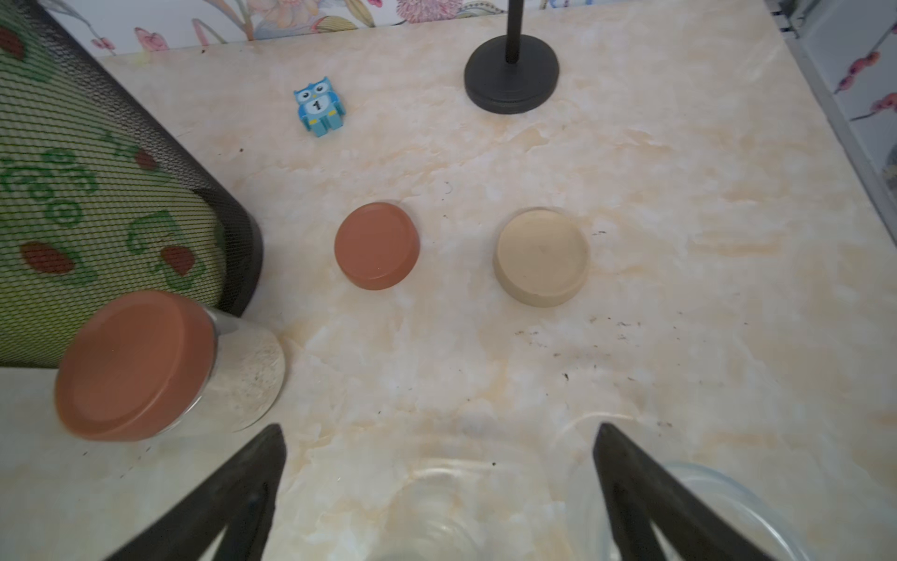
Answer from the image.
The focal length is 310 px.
[request] lateral offset of the jar at pixel [169, 367] from the gripper fingers? I need it in centimeters. Positive means right.
[reply] -15.6
[request] lateral offset of the blue owl block from the gripper fingers? I need it in centimeters. Count right as positive.
[reply] -14.3
[request] lateral offset of the lid at pixel [138, 359] from the gripper fingers? I need it in centimeters. Positive means right.
[reply] -17.7
[request] Tell me whether the hand should shift up or down, as the wrist camera sees it, to point at the blue owl block.
[reply] up
[request] How far forward until the jaws are level with the lid at pixel [138, 359]? I need it in centimeters.
[reply] 7.8
[request] camera to the jar at pixel [169, 367] distance pls
I need it in centimeters.
[reply] 18.1
